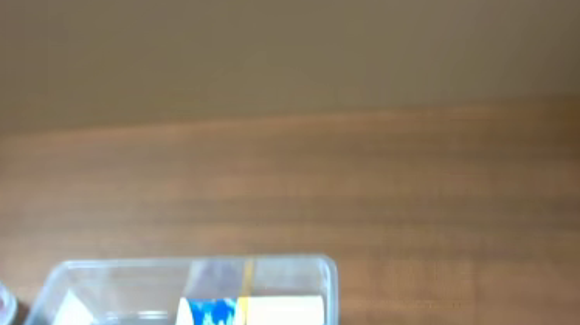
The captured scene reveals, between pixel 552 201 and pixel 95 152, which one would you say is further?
pixel 95 152

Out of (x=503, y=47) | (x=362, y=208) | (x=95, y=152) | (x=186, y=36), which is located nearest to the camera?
(x=362, y=208)

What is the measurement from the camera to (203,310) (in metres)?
0.543

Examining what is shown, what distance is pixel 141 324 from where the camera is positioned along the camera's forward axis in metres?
0.589

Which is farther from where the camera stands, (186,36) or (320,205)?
(186,36)

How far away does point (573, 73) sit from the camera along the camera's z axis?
726 mm

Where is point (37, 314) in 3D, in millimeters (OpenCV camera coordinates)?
(-264, 160, 508)

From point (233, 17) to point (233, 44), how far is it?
4.3 cm

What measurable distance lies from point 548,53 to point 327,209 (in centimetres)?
37.3

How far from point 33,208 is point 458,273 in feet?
2.095

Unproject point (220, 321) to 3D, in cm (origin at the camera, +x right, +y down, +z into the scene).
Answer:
(-7.4, 16.9, 52.9)

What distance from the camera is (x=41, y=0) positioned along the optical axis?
742 mm

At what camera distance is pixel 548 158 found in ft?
2.215

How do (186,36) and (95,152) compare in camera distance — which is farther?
(95,152)

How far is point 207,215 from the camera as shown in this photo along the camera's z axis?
705 millimetres

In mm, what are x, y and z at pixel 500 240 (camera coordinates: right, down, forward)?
(242, 91, 594)

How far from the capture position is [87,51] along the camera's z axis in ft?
2.619

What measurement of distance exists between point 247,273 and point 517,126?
1.480ft

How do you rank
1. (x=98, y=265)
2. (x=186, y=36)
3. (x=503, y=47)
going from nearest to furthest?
(x=98, y=265) → (x=503, y=47) → (x=186, y=36)

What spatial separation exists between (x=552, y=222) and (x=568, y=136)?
158mm

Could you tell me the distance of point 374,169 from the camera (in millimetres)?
716

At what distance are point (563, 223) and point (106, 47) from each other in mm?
689

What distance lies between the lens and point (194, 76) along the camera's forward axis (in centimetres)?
80.8
